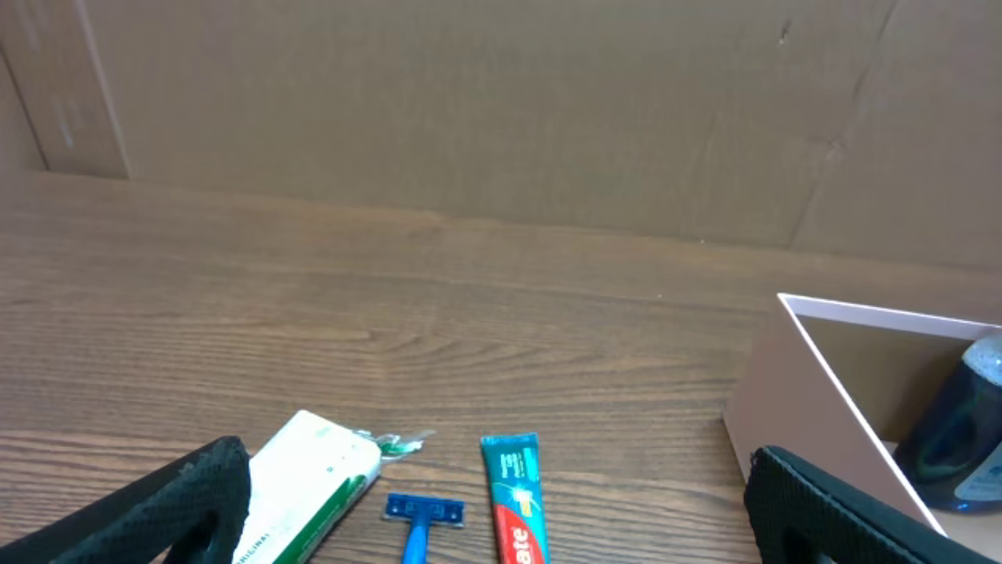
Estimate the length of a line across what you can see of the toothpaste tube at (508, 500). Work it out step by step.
True size ≈ 2.6 cm
Opposite edges: (491, 502), (541, 497)
Apparent size = √((541 - 491)² + (502 - 497)²) = 50 px
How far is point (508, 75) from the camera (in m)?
0.532
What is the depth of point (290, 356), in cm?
36.4
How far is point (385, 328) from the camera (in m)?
0.407
